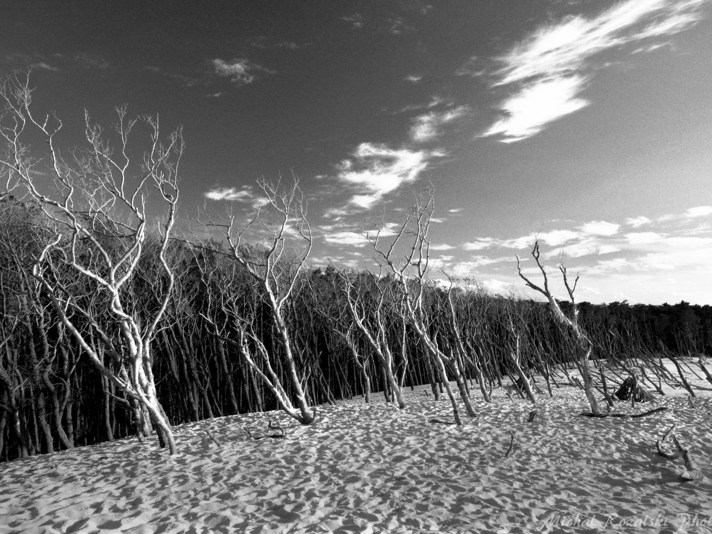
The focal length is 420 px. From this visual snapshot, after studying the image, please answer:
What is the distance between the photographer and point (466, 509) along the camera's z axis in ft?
16.4

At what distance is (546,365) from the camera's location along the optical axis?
64.1ft

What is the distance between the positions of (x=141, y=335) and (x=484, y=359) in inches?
520

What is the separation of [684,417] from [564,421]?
3.11 meters

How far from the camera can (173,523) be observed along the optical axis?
4.99m

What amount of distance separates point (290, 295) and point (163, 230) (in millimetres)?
7273

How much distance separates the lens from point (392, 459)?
7156 mm

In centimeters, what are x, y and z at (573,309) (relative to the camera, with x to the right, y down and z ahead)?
(539, 107, 1011)

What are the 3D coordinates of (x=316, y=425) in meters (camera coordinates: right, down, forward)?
(-0.94, 3.81, 10.02)

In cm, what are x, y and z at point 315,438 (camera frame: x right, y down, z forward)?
(-85, 361, 876)

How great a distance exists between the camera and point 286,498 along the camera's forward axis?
5.67 m

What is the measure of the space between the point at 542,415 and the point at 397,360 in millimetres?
15799

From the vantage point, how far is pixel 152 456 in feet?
26.3

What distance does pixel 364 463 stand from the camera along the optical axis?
7.02m

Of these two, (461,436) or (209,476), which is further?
(461,436)

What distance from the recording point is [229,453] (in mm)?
7926

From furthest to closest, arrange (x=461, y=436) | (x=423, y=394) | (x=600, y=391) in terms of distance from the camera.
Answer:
(x=423, y=394)
(x=600, y=391)
(x=461, y=436)

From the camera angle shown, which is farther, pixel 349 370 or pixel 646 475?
pixel 349 370

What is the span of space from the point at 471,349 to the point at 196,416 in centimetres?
1068

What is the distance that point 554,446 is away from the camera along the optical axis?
24.3ft

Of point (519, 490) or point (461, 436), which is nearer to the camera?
point (519, 490)

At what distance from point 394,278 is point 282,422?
730 centimetres

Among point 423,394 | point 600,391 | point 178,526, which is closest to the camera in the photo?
point 178,526
